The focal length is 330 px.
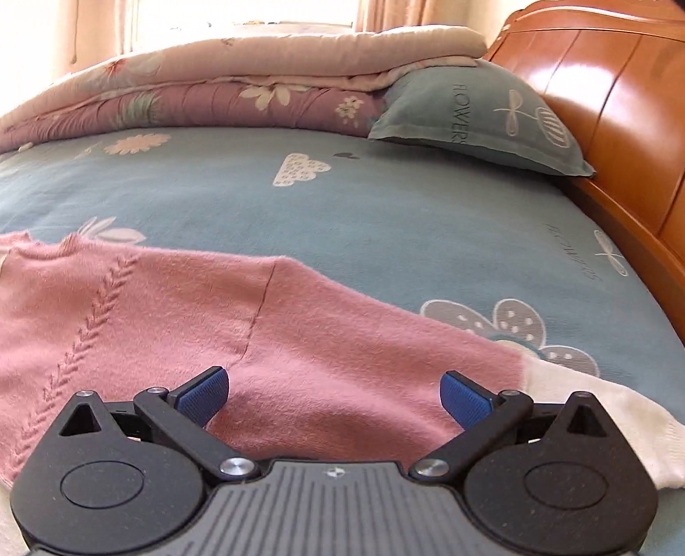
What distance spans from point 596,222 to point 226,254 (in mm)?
602

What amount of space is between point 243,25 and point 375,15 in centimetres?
90.3

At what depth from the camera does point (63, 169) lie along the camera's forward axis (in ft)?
1.42

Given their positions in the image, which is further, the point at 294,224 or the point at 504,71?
the point at 504,71

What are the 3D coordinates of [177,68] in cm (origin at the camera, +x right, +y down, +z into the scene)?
(-38.0, -49.8, 58.9)

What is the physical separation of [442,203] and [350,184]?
0.12 m

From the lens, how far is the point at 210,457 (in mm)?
56

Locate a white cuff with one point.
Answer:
(649, 438)

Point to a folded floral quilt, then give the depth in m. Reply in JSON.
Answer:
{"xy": [214, 93], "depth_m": 0.623}

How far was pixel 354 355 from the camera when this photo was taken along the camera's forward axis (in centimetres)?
19.3

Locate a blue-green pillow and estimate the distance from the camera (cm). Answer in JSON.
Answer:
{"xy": [480, 110], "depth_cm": 49.6}

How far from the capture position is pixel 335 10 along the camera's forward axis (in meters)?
1.70

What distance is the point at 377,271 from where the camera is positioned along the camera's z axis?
0.28 m

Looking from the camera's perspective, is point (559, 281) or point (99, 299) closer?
point (99, 299)

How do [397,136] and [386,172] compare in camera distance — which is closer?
[386,172]

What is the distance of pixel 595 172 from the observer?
48.0 centimetres

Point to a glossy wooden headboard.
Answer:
(613, 102)

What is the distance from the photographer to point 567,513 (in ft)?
0.11

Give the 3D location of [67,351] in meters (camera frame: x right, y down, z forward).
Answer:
(-0.183, 0.046, 0.159)

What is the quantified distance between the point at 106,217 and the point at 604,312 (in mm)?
562

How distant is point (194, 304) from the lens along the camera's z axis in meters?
0.21
